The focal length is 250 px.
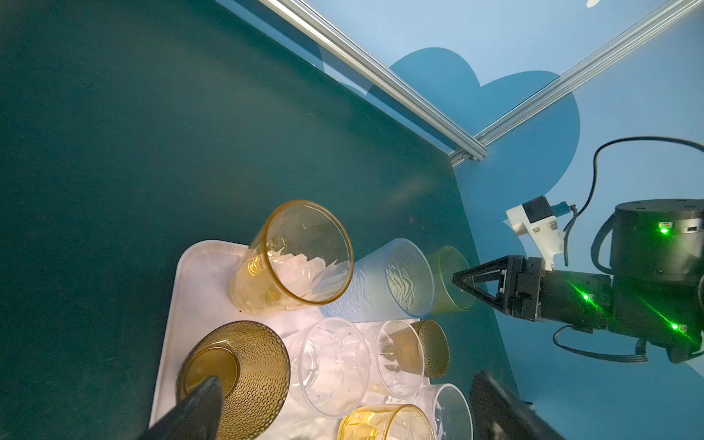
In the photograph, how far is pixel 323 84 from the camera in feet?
1.679

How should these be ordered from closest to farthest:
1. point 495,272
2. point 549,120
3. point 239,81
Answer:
point 495,272 < point 239,81 < point 549,120

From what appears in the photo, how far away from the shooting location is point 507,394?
0.254 ft

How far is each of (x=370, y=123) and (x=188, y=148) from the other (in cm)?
40.3

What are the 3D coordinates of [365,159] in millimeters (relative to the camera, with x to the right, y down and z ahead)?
(39, -161, 522)

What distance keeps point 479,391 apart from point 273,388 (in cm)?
17.2

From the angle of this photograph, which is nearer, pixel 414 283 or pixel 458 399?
pixel 414 283

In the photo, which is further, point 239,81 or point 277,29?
point 277,29

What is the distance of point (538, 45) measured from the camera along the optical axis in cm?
56.8

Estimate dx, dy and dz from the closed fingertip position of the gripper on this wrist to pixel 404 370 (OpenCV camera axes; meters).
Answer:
(0.079, 0.114, 0.244)

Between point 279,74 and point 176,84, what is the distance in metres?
0.183

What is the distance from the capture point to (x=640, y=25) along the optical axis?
0.547 meters

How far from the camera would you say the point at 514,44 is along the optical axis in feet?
1.837

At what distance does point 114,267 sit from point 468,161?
0.910 m

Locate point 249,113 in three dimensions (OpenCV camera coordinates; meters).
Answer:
(-0.149, -0.181, 0.372)

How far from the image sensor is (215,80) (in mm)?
353

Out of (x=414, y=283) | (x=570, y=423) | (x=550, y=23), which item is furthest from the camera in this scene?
(x=570, y=423)

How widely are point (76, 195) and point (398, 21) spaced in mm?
565

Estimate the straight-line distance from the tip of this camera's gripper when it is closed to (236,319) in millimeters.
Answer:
217

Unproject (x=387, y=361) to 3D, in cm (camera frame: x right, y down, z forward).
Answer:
(5.8, 16.0, 35.2)

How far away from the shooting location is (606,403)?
539 millimetres

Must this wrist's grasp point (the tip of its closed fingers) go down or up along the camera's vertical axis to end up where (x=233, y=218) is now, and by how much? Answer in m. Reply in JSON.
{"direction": "up", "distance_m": 0.077}

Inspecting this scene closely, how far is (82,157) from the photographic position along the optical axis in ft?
0.770

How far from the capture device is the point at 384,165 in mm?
559

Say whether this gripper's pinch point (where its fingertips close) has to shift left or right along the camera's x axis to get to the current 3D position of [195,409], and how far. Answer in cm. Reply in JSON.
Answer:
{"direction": "left", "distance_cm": 4.5}

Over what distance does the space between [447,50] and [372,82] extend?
175 millimetres

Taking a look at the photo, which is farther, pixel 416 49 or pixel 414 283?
pixel 416 49
